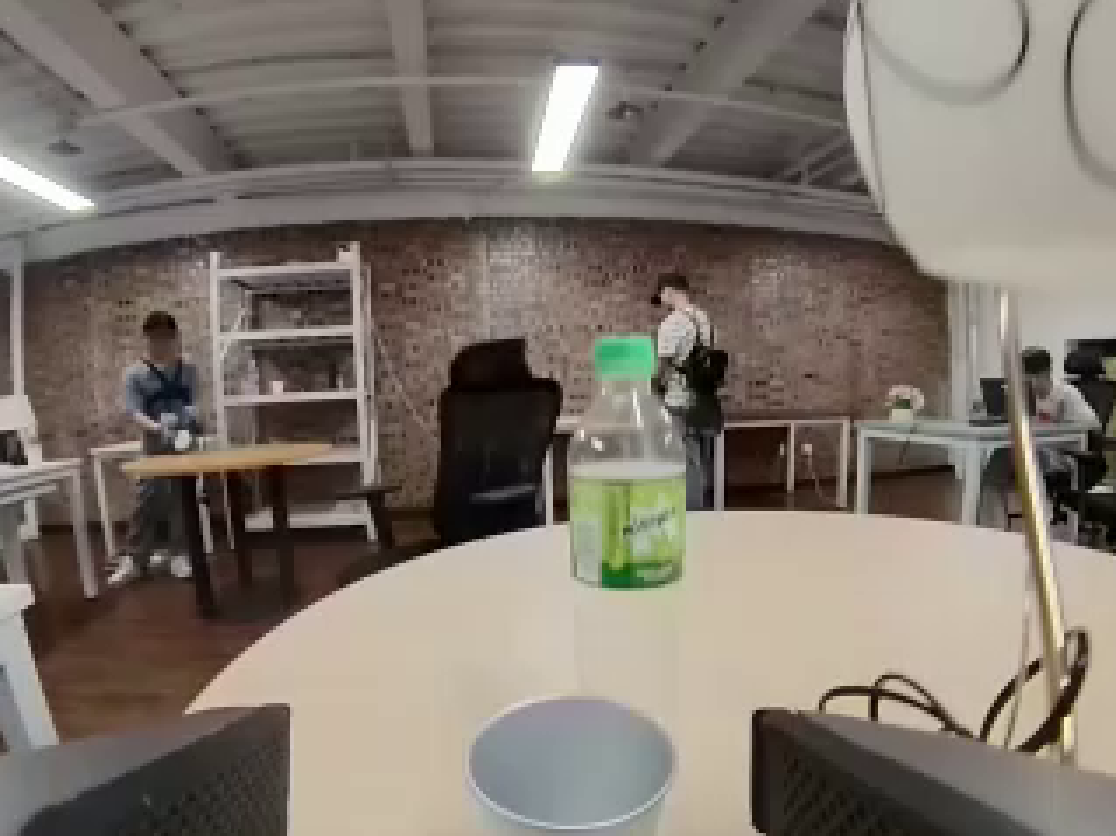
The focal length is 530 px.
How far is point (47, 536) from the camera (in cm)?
368.3
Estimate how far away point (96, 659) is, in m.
1.815
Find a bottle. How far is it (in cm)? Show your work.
Position in the image: (631, 470)
Opposite edges: (626, 337), (626, 589)
Size in the image = 589 - 337 = 252 px
True size ~ 11.9 cm
Depth = focal length * true size / size in the image = 530 * 11.9 / 252 = 25.0 cm
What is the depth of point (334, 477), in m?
4.153
